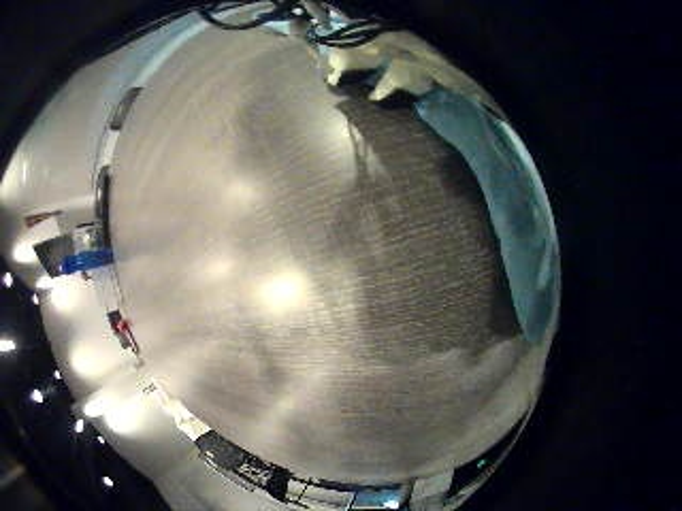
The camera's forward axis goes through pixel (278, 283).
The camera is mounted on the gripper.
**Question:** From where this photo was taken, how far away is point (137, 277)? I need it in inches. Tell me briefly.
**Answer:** Depth: 9.4 inches.

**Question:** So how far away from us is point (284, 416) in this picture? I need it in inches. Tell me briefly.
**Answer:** Estimated at 4.7 inches.

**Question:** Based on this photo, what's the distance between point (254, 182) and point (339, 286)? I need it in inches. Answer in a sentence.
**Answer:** They're about 2.7 inches apart.

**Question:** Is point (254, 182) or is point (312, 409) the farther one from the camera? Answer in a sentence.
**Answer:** It would be point (312, 409).

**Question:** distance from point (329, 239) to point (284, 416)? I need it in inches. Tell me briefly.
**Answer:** About 5.9 inches.

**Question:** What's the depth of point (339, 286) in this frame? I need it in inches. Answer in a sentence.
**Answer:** That's 2.7 inches.

